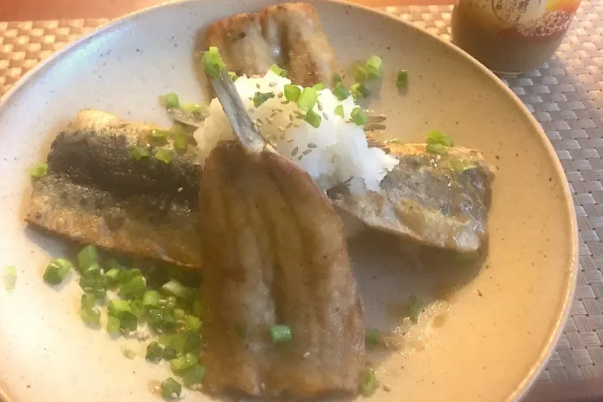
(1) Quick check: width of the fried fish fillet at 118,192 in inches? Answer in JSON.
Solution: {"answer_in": 2.0}
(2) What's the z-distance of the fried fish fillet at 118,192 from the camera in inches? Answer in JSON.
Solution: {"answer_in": 13.5}
